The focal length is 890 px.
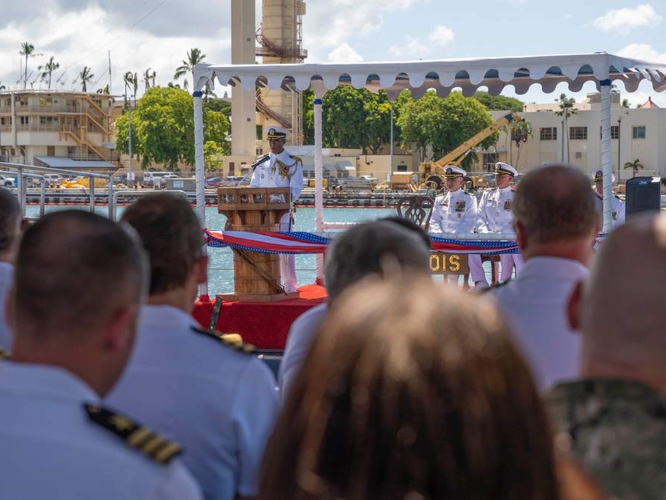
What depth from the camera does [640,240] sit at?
58.0 inches

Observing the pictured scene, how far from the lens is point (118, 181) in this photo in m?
75.0

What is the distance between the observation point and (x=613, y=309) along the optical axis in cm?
144

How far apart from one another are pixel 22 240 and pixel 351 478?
1061 mm

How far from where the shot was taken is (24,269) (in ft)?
5.53

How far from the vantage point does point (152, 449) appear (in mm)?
1497

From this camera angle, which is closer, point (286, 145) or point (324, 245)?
point (324, 245)

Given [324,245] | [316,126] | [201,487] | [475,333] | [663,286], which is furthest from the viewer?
[316,126]

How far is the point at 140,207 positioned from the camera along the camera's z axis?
253cm

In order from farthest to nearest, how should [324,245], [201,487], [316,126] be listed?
1. [316,126]
2. [324,245]
3. [201,487]

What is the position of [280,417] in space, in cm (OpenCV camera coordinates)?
(-7, 21, 111)

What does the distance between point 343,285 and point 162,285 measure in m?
0.54

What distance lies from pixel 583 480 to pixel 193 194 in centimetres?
5593

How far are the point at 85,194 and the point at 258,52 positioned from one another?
2629 cm

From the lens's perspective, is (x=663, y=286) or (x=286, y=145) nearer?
(x=663, y=286)

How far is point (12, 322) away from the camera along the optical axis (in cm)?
173

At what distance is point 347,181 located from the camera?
2771 inches

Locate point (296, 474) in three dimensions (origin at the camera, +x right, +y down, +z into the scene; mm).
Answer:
(-43, 265, 1048)

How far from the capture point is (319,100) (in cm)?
1098

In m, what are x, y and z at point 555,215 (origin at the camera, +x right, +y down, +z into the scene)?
(0.71, -0.11, 2.82)

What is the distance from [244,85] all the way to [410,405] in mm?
8845

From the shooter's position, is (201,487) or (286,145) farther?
(286,145)

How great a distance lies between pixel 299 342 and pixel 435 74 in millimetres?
7069
